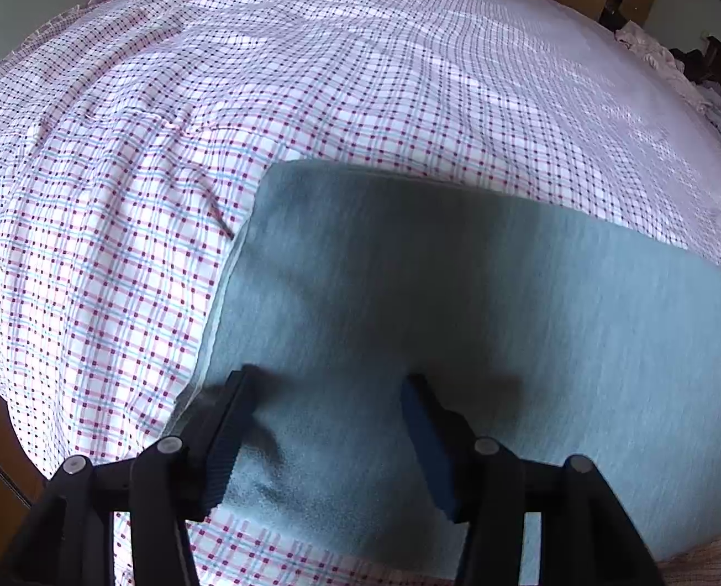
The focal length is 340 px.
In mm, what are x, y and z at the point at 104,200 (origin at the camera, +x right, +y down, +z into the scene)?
(-111, -41, 113)

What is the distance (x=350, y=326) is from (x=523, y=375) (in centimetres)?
6.8

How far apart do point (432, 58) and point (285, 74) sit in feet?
0.33

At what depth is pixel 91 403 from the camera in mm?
101

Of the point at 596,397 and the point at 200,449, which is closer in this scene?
the point at 200,449

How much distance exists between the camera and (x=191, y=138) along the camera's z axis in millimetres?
136

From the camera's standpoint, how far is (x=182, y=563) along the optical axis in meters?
0.04

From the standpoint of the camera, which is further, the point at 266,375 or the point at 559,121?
the point at 559,121

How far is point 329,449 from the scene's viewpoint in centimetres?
10.4

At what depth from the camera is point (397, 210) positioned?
121 mm

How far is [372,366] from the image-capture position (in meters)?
0.11

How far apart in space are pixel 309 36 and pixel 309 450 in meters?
0.23

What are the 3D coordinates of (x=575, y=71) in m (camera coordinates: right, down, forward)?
(0.241, -0.234, 0.250)

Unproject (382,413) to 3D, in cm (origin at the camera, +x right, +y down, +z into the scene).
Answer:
(0.8, 4.0, 10.8)

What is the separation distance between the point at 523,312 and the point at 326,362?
7.6cm

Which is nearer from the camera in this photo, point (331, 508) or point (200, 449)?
point (200, 449)

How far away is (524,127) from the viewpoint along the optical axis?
0.510 feet

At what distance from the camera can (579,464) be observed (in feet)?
0.22

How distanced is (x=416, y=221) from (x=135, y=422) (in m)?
0.14

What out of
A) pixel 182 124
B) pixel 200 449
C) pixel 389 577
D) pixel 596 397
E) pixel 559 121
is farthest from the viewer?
pixel 559 121

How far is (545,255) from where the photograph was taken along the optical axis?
0.12 m

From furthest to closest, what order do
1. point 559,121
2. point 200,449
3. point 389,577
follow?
point 559,121 → point 389,577 → point 200,449

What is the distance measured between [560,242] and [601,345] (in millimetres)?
48
